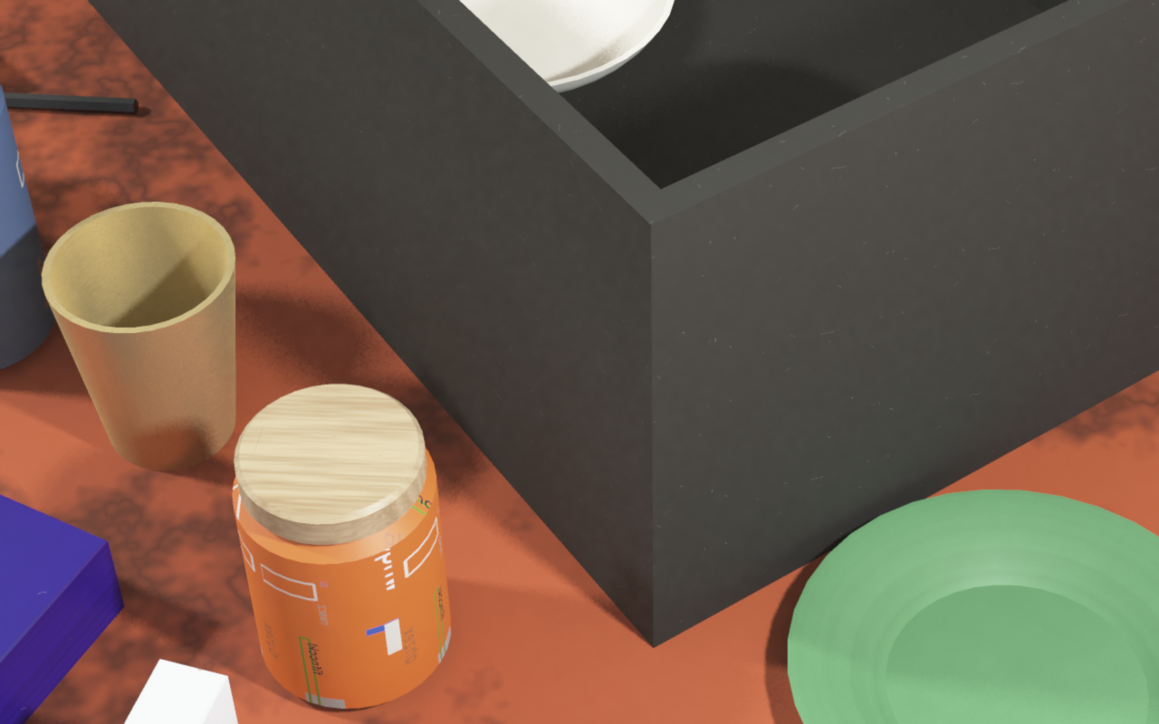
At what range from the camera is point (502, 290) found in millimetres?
902

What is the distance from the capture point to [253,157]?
1.10 metres

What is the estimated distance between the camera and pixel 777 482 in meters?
0.90

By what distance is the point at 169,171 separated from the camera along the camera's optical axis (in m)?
1.13

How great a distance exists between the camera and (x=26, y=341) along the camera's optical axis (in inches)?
40.63

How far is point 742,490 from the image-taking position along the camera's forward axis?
2.924 ft

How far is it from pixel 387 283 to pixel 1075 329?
11.27 inches

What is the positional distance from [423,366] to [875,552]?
0.21 metres

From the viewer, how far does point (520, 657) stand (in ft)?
3.02

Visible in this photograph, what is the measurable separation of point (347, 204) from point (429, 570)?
0.20 meters

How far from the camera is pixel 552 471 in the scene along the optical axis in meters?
0.94

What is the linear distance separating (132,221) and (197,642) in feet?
0.58

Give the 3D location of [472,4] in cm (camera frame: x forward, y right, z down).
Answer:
(110.2, -5.0, -16.5)

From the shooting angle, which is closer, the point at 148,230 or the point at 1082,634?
the point at 1082,634

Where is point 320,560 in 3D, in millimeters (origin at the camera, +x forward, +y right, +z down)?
(839, -91, 70)

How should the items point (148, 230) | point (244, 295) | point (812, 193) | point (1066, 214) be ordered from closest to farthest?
point (812, 193) → point (1066, 214) → point (148, 230) → point (244, 295)

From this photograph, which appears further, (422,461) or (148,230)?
(148,230)
